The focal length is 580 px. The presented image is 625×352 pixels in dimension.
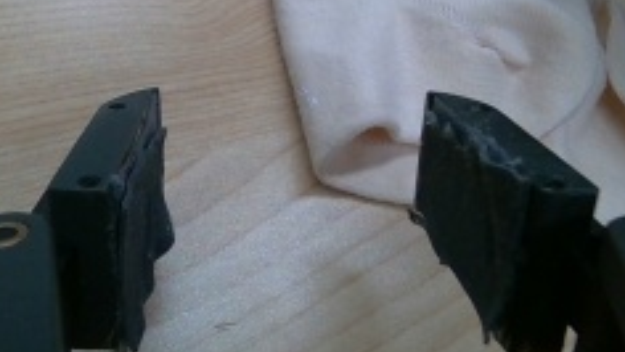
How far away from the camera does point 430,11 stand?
0.469 feet

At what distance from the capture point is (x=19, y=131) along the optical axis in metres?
0.117

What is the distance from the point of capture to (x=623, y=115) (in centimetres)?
16.1

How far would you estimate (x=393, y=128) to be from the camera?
0.128 meters

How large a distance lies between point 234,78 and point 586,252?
0.090m

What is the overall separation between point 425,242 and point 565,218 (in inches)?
2.38

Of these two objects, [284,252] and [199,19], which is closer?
[284,252]

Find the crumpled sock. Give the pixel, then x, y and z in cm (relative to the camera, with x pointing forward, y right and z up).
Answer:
(454, 35), at (14.2, 3.4, 3.4)

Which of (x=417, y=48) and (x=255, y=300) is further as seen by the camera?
(x=417, y=48)

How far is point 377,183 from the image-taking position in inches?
5.26

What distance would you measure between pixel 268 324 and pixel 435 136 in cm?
4.9

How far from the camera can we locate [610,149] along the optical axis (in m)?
0.156

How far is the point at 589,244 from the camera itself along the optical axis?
73mm

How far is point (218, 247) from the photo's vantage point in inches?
4.62

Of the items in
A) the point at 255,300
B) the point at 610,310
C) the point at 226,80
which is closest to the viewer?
the point at 610,310

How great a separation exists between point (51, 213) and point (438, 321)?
8.4 cm

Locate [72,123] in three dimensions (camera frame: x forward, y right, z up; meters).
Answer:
(0.121, -0.053, 0.012)

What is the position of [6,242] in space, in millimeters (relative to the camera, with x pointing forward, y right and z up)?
(61, -34, -8)
